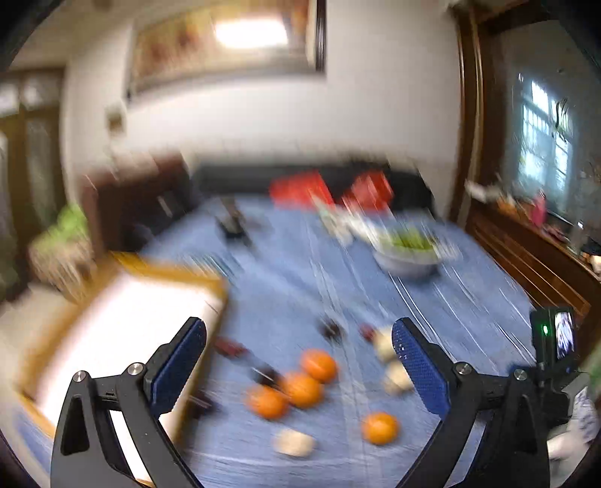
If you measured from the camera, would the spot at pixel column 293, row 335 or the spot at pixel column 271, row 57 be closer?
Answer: The spot at pixel column 293, row 335.
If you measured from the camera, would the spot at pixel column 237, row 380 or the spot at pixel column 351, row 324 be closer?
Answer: The spot at pixel column 237, row 380.
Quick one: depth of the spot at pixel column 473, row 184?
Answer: 1172 mm.
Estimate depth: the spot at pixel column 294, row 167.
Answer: 1499 mm.
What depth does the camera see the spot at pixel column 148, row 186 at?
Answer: 1272 mm.
